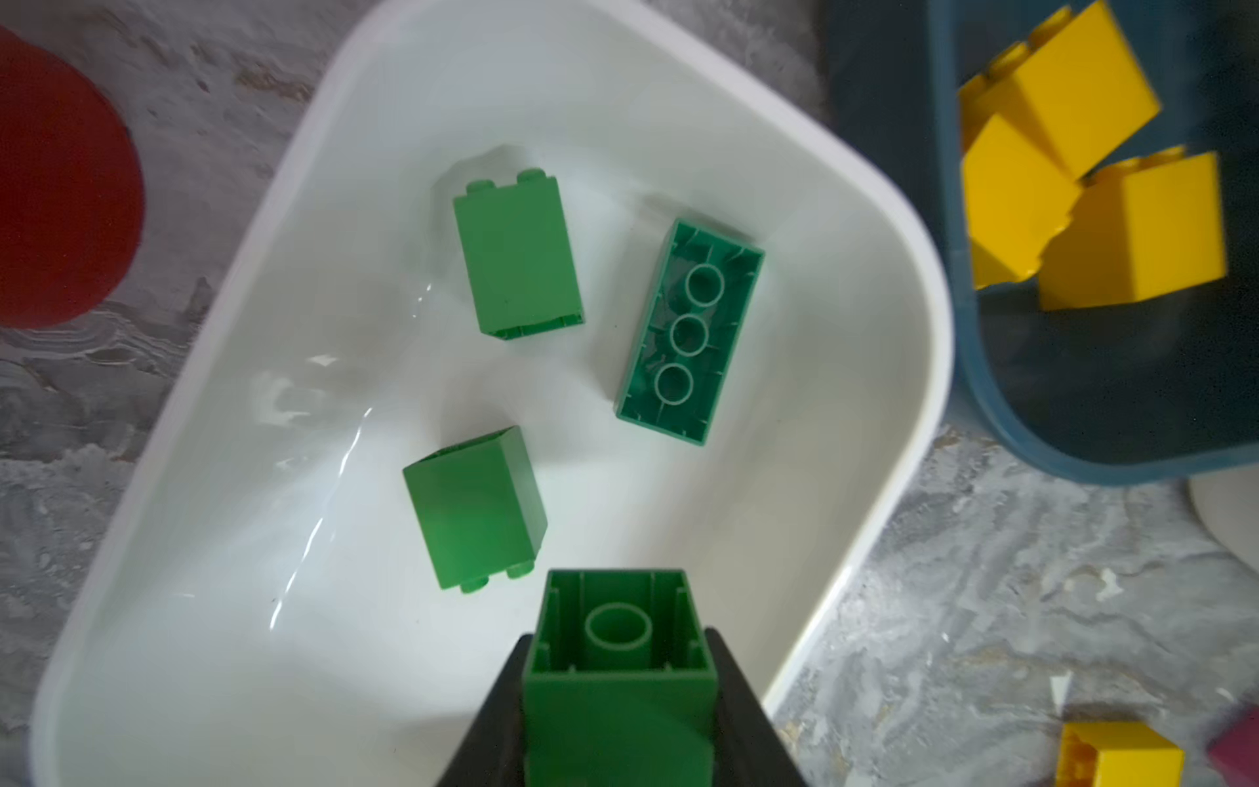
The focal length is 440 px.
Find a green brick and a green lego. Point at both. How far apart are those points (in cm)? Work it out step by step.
Green brick: at (618, 690), depth ≈ 7.2 cm
Green lego: at (469, 484), depth ≈ 13.6 cm
Offset in the image plane ≈ 5.0 cm
Depth offset = 13.6 − 7.2 = 6.4 cm
Distance = √(offset in the image plane² + depth offset²) = √(5.0² + 6.4²) = 8.1 cm
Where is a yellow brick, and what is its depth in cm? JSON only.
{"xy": [1020, 195], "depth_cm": 13.9}
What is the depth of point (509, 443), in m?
0.144
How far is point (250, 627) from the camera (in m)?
0.160
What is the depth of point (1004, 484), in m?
0.186
